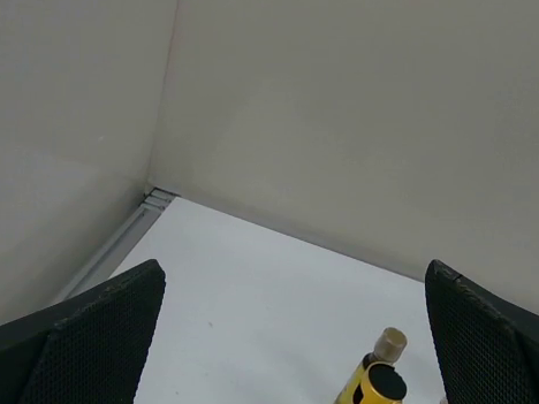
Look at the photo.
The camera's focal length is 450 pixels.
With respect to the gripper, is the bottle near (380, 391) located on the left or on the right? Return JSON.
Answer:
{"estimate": "right"}
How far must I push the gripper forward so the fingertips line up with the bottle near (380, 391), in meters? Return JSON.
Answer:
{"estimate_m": 0.046}
